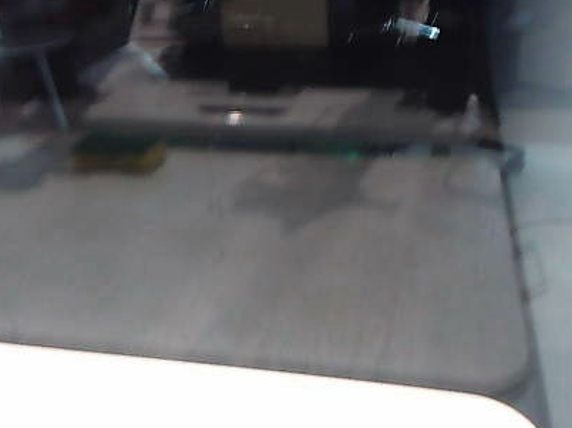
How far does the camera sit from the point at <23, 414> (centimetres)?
Roughly 46 cm from the viewpoint.
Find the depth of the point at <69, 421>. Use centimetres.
45 cm or so.
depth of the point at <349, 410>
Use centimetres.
44 cm.
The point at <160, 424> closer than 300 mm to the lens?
No
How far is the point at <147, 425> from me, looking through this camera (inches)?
That's 17 in.
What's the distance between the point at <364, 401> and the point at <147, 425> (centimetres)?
About 15 cm.
